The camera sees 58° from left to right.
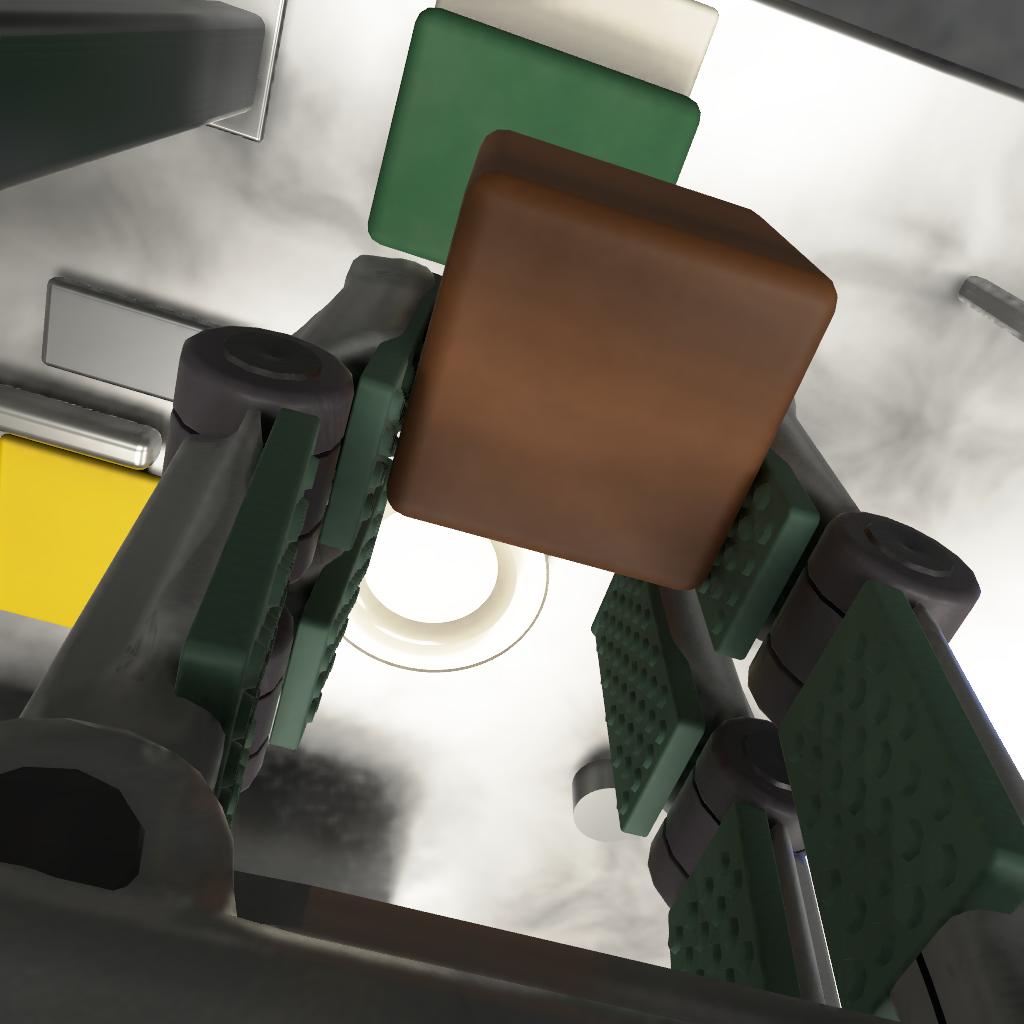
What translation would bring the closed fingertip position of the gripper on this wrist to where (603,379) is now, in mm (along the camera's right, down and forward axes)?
(8, -15, -32)

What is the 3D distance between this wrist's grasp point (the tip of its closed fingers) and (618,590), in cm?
2.8

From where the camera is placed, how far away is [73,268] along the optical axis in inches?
13.81

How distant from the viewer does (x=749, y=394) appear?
98 mm

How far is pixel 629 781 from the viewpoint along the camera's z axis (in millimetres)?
118

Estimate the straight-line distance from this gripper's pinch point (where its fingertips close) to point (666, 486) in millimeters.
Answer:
30

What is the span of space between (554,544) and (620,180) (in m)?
0.044

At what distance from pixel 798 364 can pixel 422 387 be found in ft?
0.130

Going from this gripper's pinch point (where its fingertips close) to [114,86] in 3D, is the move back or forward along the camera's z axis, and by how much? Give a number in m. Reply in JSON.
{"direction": "forward", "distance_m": 0.074}

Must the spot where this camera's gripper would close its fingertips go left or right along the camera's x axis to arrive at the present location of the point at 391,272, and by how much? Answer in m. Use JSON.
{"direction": "left", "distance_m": 0.018}

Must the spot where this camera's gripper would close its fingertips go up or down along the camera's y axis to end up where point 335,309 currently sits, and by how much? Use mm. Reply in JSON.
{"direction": "up", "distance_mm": 25}

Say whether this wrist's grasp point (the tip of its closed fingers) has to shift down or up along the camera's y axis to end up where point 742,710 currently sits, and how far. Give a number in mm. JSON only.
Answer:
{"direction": "down", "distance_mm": 23}

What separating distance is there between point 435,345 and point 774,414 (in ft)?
0.121

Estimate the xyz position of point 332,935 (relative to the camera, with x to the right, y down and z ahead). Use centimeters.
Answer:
(-0.8, 1.9, 4.1)

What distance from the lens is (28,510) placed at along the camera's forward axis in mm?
394

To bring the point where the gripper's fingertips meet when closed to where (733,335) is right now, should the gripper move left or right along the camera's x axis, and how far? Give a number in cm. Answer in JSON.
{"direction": "right", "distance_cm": 2.1}

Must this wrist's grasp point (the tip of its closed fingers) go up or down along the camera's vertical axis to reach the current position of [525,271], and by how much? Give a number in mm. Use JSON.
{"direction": "up", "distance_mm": 25}

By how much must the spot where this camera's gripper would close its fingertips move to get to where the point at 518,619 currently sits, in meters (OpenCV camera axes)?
(0.001, 0.046, 0.278)

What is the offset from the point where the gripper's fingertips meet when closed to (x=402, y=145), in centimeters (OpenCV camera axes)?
(-3.8, -12.1, 17.2)

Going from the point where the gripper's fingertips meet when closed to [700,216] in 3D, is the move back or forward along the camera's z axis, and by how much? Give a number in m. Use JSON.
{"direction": "back", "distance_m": 0.025}
